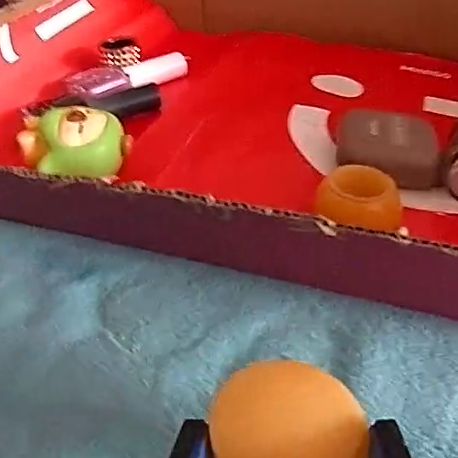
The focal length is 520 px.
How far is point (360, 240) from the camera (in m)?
0.151
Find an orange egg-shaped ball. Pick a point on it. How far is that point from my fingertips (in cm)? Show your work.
Where the fingertips would meet: at (292, 446), depth ≈ 12.9 cm
Orange egg-shaped ball: at (288, 432), depth ≈ 10.9 cm
Ahead = object depth − fingertip depth = 10.9 − 12.9 = -2.0 cm
Right of the fingertips ≈ -0.1 cm
Down from the fingertips ≈ -0.9 cm
Distance = √(ahead² + right² + down²) = √((-2.0)² + (-0.1)² + (-0.9)²) = 2.2 cm
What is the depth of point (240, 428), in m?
0.111
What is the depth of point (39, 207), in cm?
19.1
